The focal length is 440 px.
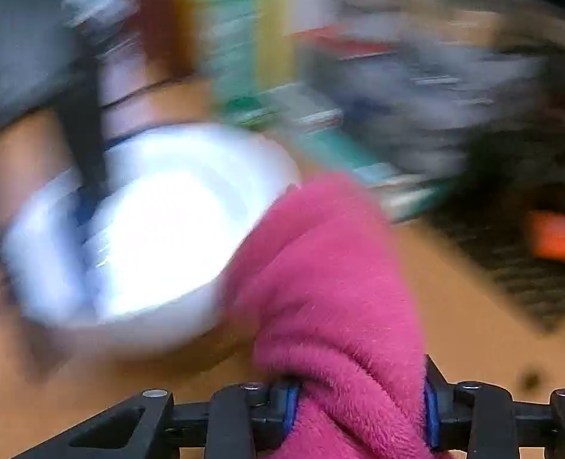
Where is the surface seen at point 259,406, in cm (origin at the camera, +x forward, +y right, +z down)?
(9.7, -0.6, 4.0)

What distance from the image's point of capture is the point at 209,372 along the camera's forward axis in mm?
188

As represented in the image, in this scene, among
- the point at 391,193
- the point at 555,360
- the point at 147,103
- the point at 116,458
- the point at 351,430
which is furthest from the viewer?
the point at 147,103

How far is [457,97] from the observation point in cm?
22.3

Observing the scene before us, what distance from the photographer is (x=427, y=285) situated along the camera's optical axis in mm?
224

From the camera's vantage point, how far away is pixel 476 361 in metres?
0.188

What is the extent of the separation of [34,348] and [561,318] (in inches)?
11.00

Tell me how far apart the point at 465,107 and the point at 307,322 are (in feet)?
0.568

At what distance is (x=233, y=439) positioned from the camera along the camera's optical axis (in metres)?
0.074

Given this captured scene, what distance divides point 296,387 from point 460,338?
0.125 meters

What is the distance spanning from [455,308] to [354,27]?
0.191 metres

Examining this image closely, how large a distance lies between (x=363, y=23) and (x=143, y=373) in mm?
243

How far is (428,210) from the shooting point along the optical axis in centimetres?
26.2

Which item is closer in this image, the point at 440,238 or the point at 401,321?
the point at 401,321

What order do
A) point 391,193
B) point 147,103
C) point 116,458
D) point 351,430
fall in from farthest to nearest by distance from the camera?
point 147,103
point 391,193
point 351,430
point 116,458

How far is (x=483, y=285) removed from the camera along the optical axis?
8.58 inches

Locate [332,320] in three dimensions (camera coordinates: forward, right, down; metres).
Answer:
(0.108, 0.012, 0.023)

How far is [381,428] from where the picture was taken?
0.088 metres

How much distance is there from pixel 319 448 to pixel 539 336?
0.159m

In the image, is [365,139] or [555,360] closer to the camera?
[555,360]

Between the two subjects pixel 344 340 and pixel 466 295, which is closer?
pixel 344 340

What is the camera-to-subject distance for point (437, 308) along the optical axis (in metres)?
0.212

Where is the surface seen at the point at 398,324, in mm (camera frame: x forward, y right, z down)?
(105, 29, 23)
